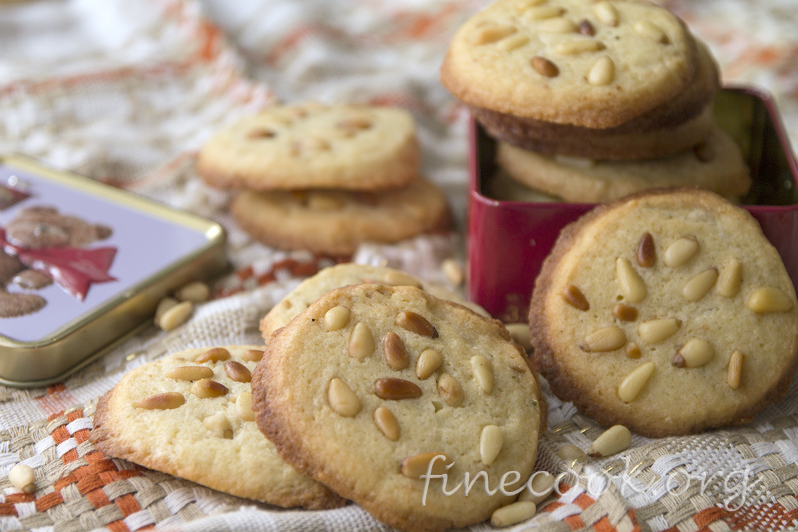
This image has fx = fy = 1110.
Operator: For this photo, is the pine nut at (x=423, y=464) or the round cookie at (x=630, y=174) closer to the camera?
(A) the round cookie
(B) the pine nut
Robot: B
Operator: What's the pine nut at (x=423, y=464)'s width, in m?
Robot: 0.005 m
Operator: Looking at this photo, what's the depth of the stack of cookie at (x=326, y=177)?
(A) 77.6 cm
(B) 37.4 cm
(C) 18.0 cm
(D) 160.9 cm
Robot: B
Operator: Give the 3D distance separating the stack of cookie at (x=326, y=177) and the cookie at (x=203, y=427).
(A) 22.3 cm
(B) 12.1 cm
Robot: B
